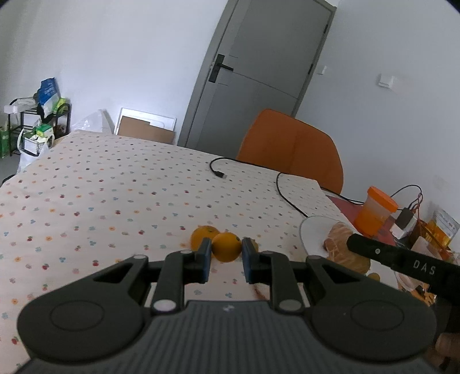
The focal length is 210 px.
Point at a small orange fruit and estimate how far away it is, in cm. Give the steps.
Position in the image: (203, 231)
Endpoints: (190, 245), (212, 226)
Size in pixels = sqrt((212 - 190)^2 + (245 - 226)^2) = 29 px
True size: about 3.3 cm
Depth = focal length * true size / size in pixels = 210 * 3.3 / 29 = 23.9 cm
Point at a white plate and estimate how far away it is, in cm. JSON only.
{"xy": [315, 227], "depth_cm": 34.2}
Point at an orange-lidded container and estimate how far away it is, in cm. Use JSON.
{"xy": [379, 205], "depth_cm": 44.7}
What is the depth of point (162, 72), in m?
1.381
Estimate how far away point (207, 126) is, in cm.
166.8
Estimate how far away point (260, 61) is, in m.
1.453
